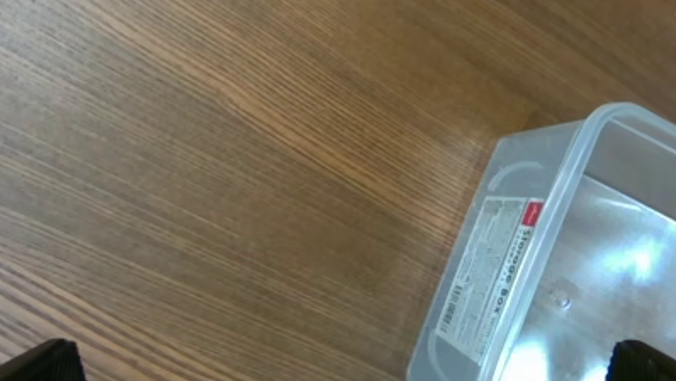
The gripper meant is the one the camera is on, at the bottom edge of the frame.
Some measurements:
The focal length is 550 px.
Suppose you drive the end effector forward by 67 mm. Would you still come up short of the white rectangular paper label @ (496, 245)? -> Yes.
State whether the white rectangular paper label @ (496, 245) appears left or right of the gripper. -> right
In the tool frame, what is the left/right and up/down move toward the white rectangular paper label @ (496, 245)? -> Right by 74 mm, down by 81 mm.
